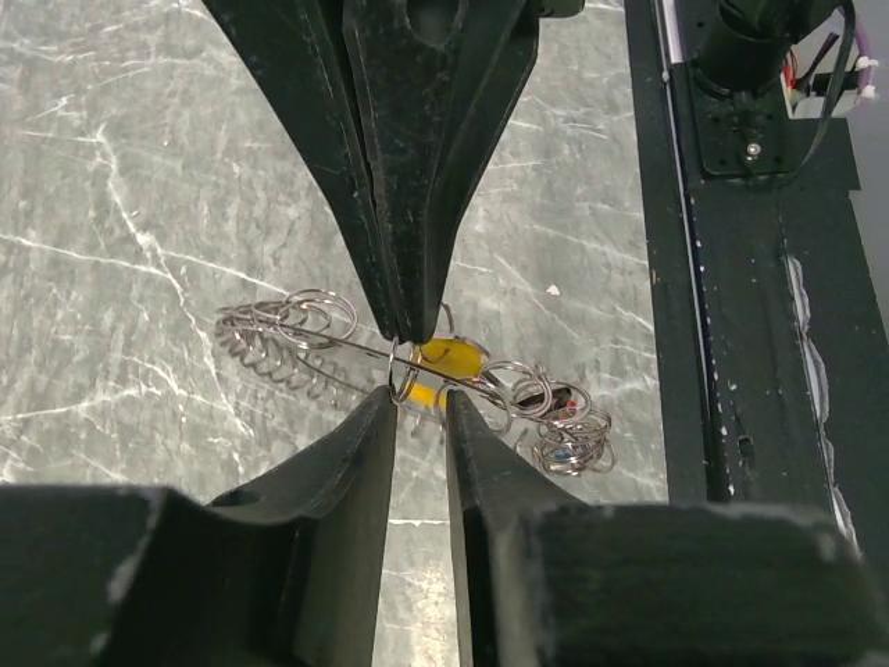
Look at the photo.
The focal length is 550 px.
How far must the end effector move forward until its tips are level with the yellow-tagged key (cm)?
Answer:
2.0 cm.
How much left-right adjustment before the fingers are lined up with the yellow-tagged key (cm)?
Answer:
Right by 0.9 cm.
